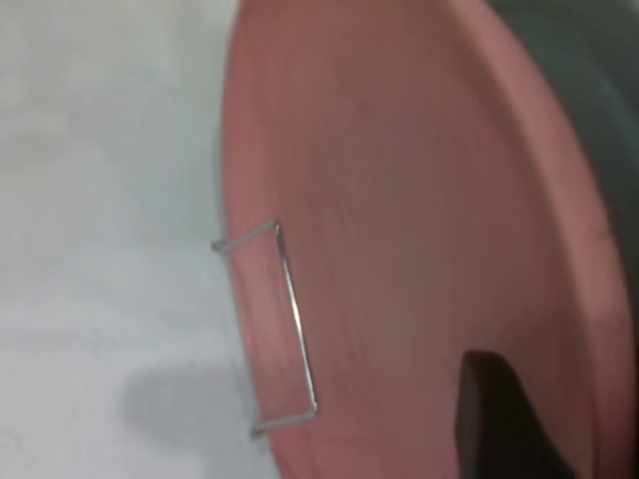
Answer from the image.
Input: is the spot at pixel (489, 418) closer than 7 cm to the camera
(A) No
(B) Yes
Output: A
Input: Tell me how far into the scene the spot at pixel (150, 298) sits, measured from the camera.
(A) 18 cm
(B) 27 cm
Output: B
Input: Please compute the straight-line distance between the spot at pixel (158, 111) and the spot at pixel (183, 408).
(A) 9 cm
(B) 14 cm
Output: B
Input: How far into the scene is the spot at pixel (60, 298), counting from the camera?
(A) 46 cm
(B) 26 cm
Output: B
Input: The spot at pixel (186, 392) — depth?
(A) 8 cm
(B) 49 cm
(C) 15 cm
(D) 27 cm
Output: D
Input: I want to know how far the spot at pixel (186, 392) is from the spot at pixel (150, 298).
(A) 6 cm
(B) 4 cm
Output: B
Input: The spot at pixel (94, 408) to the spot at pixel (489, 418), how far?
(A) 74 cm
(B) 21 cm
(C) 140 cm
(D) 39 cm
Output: B
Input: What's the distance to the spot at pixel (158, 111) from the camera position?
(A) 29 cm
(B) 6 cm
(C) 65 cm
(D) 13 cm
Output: A
